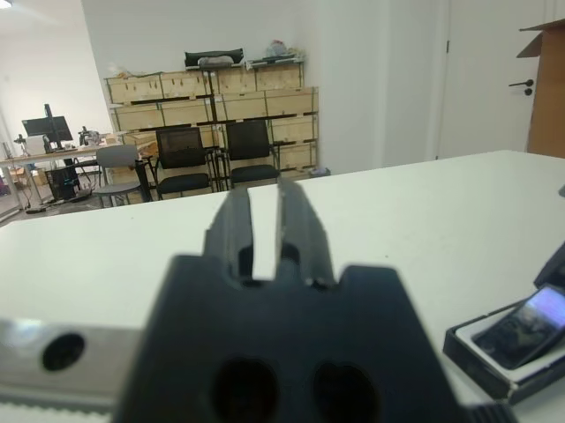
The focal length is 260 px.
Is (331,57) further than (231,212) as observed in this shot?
Yes

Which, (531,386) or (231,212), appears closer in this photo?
(231,212)

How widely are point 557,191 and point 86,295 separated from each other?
0.768m

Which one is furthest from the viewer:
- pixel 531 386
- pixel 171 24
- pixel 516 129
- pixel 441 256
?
pixel 171 24

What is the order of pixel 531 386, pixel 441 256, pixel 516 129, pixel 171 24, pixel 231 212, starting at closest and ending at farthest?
pixel 231 212 → pixel 531 386 → pixel 441 256 → pixel 516 129 → pixel 171 24

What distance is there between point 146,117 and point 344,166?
7.357ft

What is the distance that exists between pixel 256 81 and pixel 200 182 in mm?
1329

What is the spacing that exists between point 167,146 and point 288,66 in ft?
5.115

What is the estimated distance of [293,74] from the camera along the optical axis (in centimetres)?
285.9

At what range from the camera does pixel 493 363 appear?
0.158m

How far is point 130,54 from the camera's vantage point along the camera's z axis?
272.5 cm

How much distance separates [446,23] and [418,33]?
25.0 cm

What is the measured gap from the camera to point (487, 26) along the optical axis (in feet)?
6.290

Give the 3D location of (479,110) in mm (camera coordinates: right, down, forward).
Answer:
(1750, -843, 2117)

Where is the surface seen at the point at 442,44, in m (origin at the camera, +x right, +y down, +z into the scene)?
(1.603, -1.540, 2.342)

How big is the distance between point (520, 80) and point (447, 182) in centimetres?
197.8

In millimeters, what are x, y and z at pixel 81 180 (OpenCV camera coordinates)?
(-2842, -501, 3985)

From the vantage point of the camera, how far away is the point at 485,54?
6.545 ft

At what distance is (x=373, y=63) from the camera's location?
2521mm

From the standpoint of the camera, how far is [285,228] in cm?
8.3

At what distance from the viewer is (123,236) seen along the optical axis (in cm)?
46.9

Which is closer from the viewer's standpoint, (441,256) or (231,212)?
(231,212)

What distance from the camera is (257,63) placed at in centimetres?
275.4
